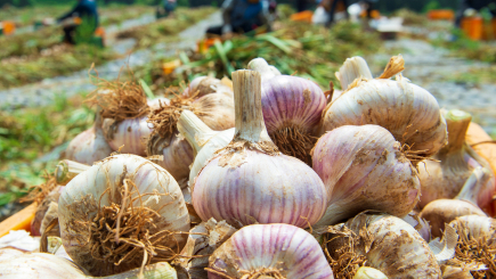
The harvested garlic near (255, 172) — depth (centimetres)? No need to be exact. 20cm
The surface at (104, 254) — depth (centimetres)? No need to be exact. 20cm
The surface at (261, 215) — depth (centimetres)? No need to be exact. 20cm
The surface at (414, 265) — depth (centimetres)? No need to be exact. 20cm
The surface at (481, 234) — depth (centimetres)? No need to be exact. 22cm
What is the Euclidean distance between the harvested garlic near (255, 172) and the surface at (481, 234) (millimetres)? 114mm
